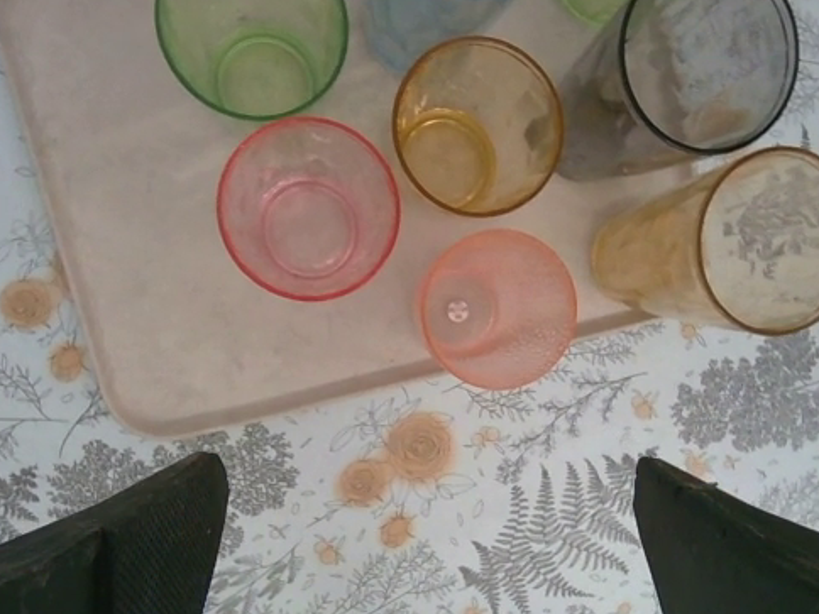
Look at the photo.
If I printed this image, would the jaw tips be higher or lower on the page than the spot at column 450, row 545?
higher
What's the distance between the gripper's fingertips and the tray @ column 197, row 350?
roughly 278 millimetres
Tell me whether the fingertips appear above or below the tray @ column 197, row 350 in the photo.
below
